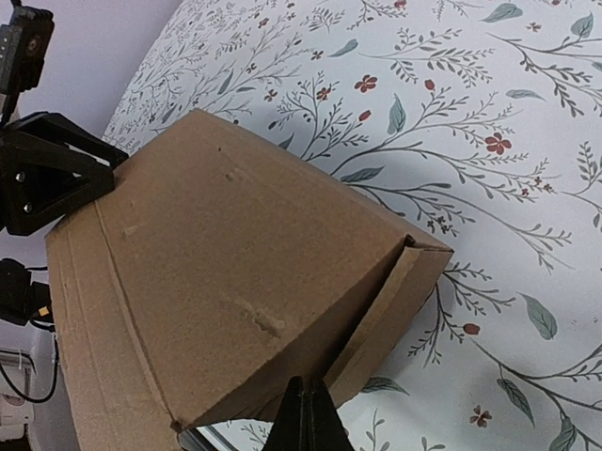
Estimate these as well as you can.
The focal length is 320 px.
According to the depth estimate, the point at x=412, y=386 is 14.1 cm from the camera.
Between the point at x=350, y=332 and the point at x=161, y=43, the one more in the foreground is the point at x=350, y=332.
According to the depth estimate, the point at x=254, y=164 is 14.2 cm from the camera.
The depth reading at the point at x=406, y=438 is 13.3 cm.
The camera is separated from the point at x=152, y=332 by 10.2 cm.
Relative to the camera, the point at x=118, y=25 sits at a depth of 53.4 cm.
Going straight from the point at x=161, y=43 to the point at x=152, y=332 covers 63.4 cm.
